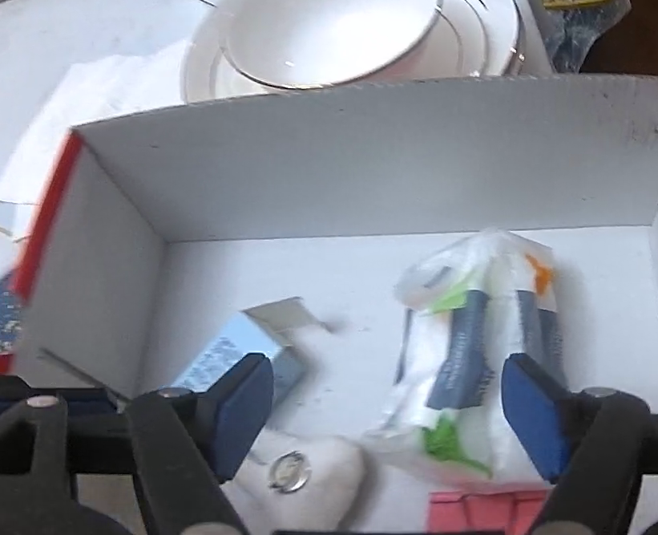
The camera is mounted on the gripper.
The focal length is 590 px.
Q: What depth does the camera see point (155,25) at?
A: Estimated at 46.8cm.
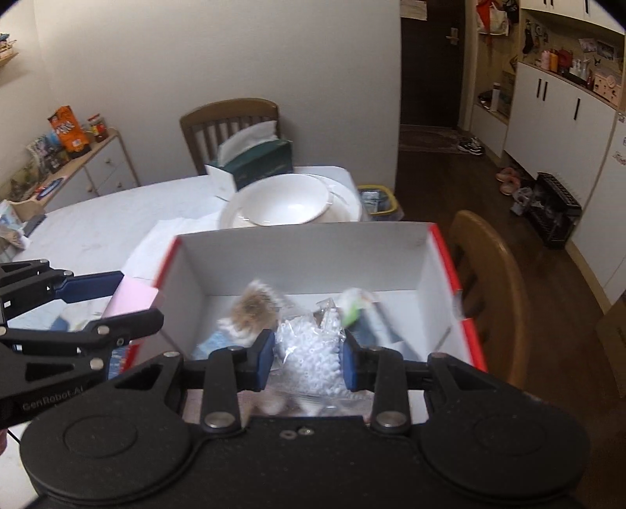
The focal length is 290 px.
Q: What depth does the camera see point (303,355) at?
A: Estimated at 12.8cm.
